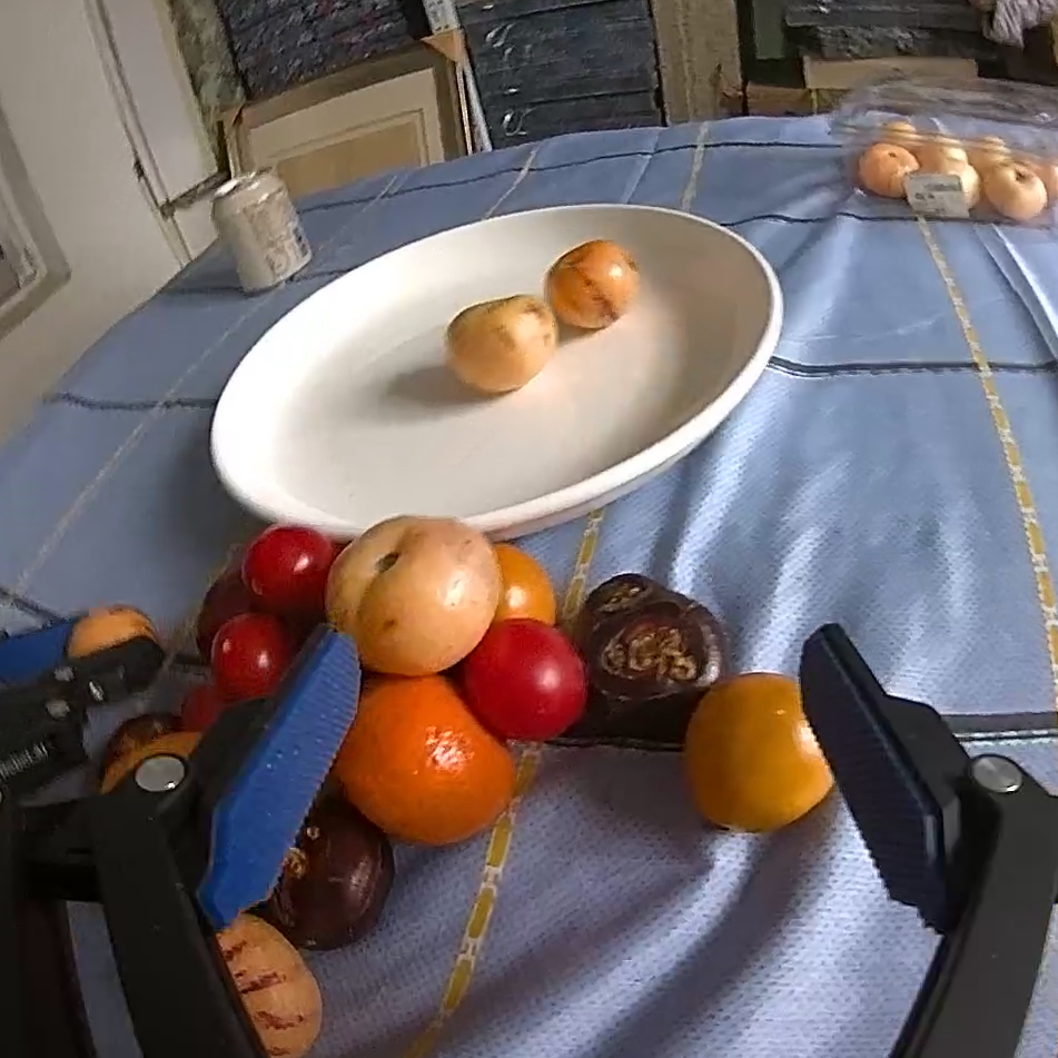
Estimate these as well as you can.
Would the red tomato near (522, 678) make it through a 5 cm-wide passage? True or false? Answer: True
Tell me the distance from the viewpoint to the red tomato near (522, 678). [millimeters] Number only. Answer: 154
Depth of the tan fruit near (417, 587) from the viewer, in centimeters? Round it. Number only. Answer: 15
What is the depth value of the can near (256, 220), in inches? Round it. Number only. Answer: 18
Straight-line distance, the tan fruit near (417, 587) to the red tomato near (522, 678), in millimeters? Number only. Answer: 32
